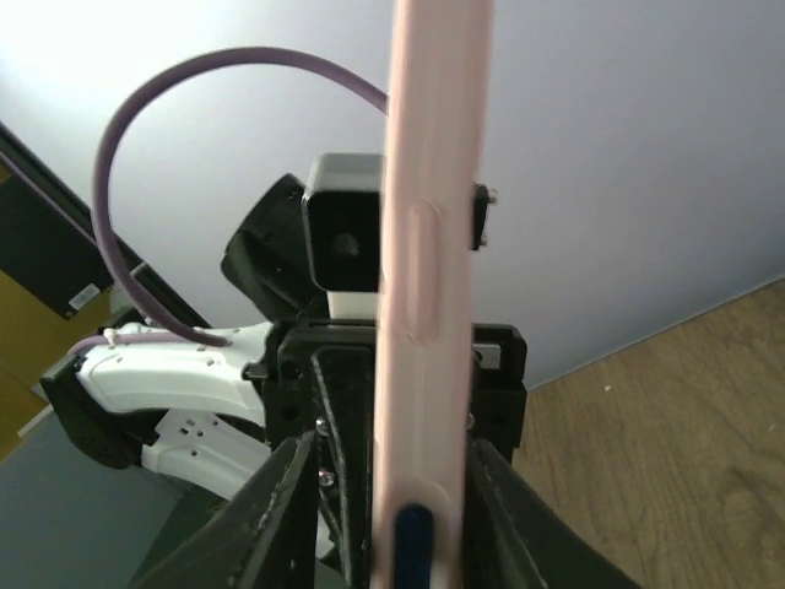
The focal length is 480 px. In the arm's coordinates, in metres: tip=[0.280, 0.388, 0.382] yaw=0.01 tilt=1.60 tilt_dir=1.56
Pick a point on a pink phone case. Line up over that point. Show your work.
Pink phone case: pixel (443, 37)
Spot straight below the gripper: below the picture
Offset right in the picture ≈ 0.048 m
Offset up in the picture ≈ -0.007 m (measured parallel to the ground, though from here the point appears above the landing spot)
Picture right, in the arm's axes = (cos(yaw), sin(yaw)) = (cos(0.01), sin(0.01)) = (1.000, 0.010)
Picture up, in the arm's axes = (-sin(yaw), cos(yaw)) = (-0.010, 1.000)
Move = offset right × picture right + offset up × picture up = 0.048 × (1.000, 0.010) + (-0.007) × (-0.010, 1.000) = (0.048, -0.007) m
Goal = tip + move = (0.280, 0.388) + (0.048, -0.007) = (0.328, 0.381) m
Distance to move = √(0.048² + (-0.007)²) = 0.049 m
Lined up to begin with (within 0.02 m)? 0.049 ≥ 0.02, so no
